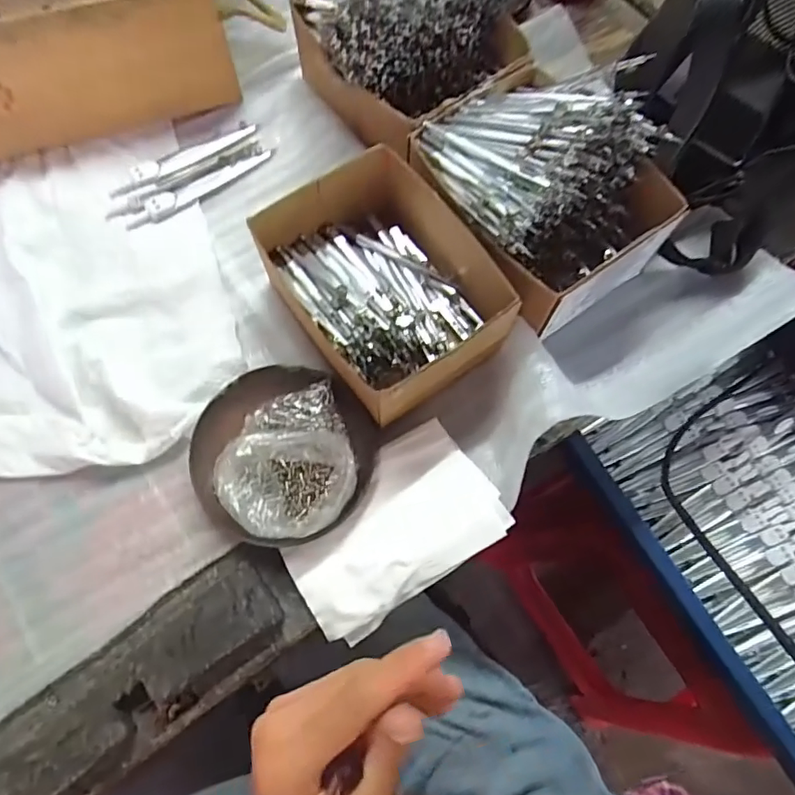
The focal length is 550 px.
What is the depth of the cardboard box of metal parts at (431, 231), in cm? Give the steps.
Edges: (311, 181), (458, 378)
Actual size ≈ 16.9 cm
Apparent size = √((458 − 311)² + (378 − 181)²) = 246 px
Distance from the camera = focal length × actual size ÷ apparent size = 550 × 16.9 ÷ 246 = 37.8 cm
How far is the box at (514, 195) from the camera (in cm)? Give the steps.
Edges: (444, 201), (648, 57)
Actual size ≈ 17.4 cm
Apparent size = √((648 − 444)² + (201 − 57)²) = 250 px
Distance from the camera = focal length × actual size ÷ apparent size = 550 × 17.4 ÷ 250 = 38.3 cm
